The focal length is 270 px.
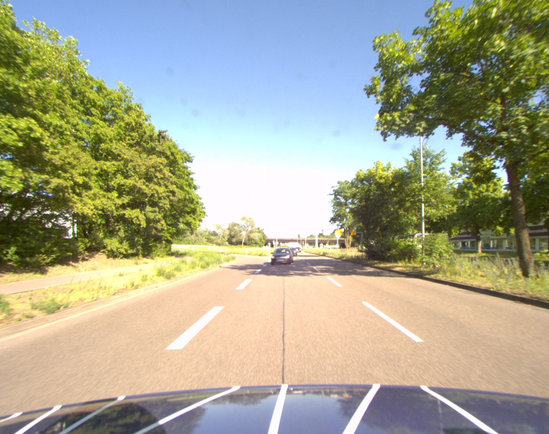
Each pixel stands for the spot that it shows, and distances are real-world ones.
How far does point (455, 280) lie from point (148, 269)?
48.7 ft

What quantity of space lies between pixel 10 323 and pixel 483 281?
12965 mm

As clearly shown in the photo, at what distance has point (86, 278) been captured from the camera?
11418mm

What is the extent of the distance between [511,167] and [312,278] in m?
8.72

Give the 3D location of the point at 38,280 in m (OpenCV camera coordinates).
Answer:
(-8.92, 2.45, 10.46)

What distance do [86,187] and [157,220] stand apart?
13.3 feet

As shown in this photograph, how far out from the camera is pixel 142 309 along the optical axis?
25.0 ft

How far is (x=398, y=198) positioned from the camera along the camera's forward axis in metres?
18.2

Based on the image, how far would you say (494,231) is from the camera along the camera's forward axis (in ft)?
147

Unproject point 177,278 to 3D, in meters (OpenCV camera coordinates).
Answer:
(-4.76, 3.08, 13.39)

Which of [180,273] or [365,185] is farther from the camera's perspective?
[365,185]

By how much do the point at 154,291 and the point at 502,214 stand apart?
37.2 meters

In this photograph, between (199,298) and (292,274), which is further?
(292,274)

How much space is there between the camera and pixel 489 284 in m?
8.14

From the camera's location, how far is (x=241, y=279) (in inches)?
547

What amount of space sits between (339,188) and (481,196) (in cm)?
1919

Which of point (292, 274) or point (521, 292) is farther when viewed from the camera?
point (292, 274)

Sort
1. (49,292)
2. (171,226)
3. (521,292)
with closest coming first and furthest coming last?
(521,292) < (49,292) < (171,226)

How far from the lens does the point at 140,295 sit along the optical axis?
9.46 meters

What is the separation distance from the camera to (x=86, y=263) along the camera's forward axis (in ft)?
49.6

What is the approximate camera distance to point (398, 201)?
18.1 m

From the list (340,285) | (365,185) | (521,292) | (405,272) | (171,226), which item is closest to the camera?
(521,292)

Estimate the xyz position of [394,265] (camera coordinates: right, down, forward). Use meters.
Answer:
(6.81, 2.76, 14.88)
